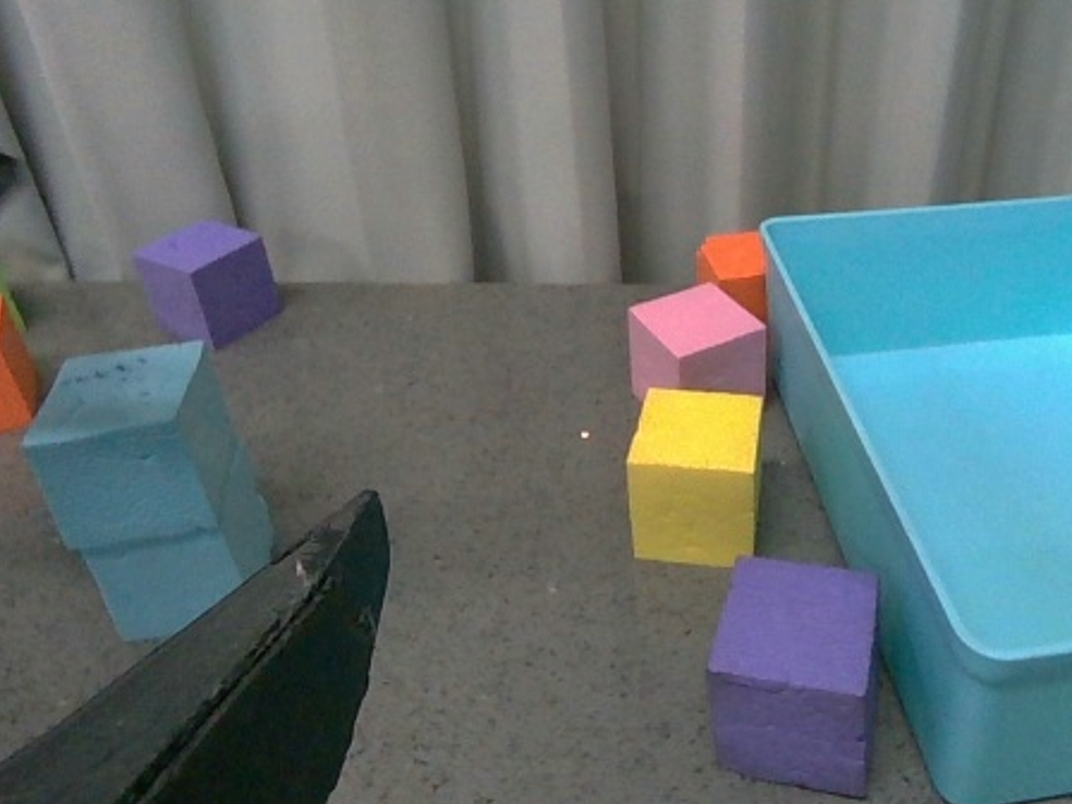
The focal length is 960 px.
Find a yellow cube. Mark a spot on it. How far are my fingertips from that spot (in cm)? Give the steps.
Where the fingertips would meet: pixel (755, 517), depth ≈ 10.0 cm
Yellow cube: pixel (692, 460), depth ≈ 43.1 cm
Ahead = object depth − fingertip depth = 43.1 − 10.0 = 33.1 cm
Right of the fingertips ≈ -0.2 cm
Down from the fingertips ≈ 4.8 cm
Total distance = √(ahead² + right² + down²) = √(33.1² + (-0.2)² + 4.8²) = 33.4 cm
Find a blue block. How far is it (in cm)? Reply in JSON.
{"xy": [130, 446], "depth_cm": 37.5}
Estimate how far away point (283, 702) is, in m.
0.078
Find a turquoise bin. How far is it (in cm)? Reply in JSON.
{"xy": [1010, 376], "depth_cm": 59.9}
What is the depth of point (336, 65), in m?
0.631
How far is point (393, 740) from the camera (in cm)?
38.4
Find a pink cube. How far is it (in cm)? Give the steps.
Position in the image: (692, 338)
Edge pixels: (631, 342), (765, 337)
Span in pixels = √((765 − 631)² + (342 − 337)²) = 134 px
Physical span ≈ 7.8 cm
Depth = focal length × physical span / span in pixels = 960 × 7.8 / 134 = 55.9 cm
